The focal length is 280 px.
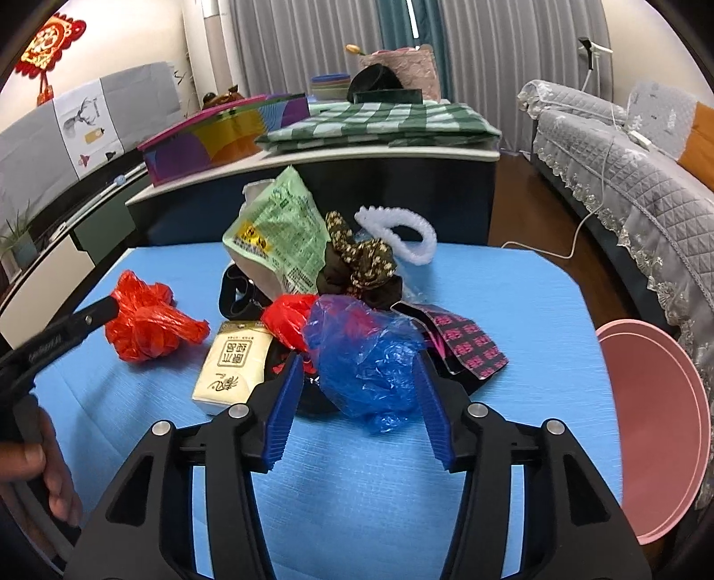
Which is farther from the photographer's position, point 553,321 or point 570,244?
point 570,244

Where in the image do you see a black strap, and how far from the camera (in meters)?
(234,290), 0.220 meters

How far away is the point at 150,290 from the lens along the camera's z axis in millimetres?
209

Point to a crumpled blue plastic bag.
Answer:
[364,357]

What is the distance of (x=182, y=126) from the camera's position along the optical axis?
26.3cm

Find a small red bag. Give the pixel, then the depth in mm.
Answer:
[288,319], 163 mm

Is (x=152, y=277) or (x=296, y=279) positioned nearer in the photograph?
(x=296, y=279)

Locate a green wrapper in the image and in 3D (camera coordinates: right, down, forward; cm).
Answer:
[280,232], at (-6.2, -4.9, 21.5)

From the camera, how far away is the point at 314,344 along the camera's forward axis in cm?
12.9

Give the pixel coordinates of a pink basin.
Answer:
[656,423]

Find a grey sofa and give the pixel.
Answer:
[625,178]

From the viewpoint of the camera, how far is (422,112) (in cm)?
34.3

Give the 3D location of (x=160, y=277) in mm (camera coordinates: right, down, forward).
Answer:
(-277, -22, 314)

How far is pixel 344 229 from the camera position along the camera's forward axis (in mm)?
203

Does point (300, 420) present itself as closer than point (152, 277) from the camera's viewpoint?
Yes

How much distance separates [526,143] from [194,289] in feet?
7.187

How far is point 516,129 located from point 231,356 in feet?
7.133

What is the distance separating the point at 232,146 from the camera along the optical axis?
292mm

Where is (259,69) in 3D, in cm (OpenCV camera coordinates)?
(-77.3, -178.4, 154.3)

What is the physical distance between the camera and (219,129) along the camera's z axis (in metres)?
0.271

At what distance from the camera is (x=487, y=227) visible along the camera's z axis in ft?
0.817

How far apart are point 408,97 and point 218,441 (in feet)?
1.856

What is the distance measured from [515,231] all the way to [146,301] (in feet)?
3.237
